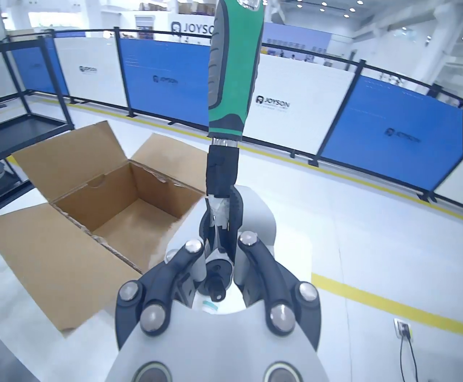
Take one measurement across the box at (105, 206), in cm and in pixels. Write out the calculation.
Actual size ~ 37.4 cm
Opposite edges: (53, 137), (148, 263)
Size in pixels = sqrt((148 - 53)**2 + (263 - 137)**2) = 158 px
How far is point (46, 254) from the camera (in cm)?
26.9
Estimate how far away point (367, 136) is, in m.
2.02
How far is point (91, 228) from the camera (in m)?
0.47
